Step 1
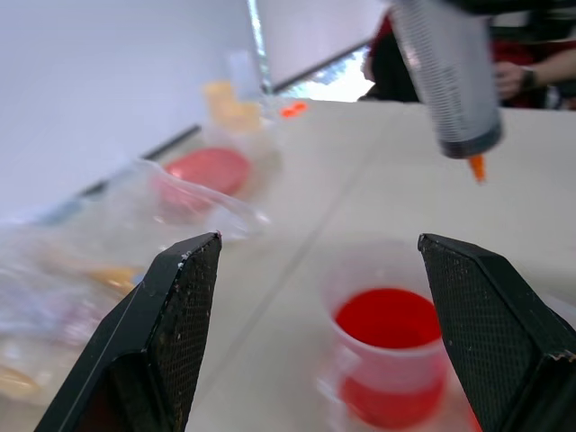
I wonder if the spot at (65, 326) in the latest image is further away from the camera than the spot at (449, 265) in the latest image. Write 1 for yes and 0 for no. 1
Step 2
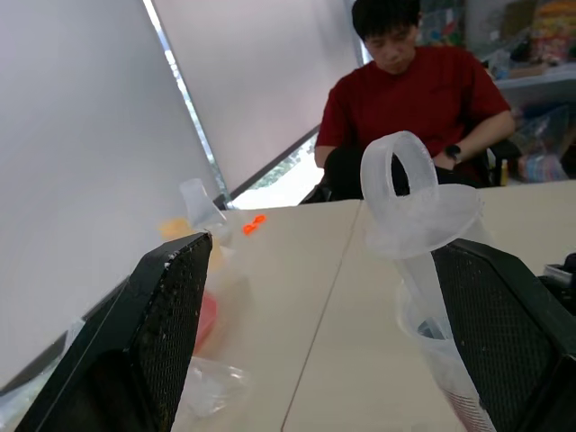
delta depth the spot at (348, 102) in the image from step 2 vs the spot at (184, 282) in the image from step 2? 1132 mm
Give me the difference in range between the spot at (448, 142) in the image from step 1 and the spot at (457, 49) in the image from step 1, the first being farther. 39 mm
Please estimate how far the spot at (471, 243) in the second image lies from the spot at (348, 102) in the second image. 1203 mm
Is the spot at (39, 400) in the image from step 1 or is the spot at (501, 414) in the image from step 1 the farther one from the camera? the spot at (39, 400) in the image from step 1
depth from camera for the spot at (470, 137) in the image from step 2 1069 mm
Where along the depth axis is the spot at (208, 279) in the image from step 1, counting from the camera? 89 mm
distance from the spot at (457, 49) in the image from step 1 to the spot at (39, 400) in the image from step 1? 378 mm
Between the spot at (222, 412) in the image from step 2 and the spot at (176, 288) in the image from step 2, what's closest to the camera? the spot at (176, 288) in the image from step 2
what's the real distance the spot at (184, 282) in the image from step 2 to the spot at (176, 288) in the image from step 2 5 mm
